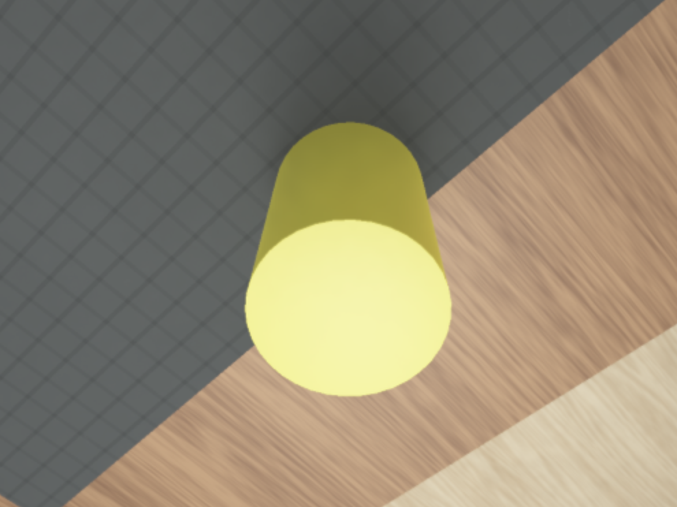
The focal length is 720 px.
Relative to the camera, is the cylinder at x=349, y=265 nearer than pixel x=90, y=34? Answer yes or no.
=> yes
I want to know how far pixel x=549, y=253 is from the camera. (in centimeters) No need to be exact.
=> 30 cm
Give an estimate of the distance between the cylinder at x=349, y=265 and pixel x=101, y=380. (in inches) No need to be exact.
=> 7 in
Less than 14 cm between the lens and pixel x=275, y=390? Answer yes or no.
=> no
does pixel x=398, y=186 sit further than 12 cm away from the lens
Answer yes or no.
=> yes
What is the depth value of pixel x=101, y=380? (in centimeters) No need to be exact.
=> 33 cm
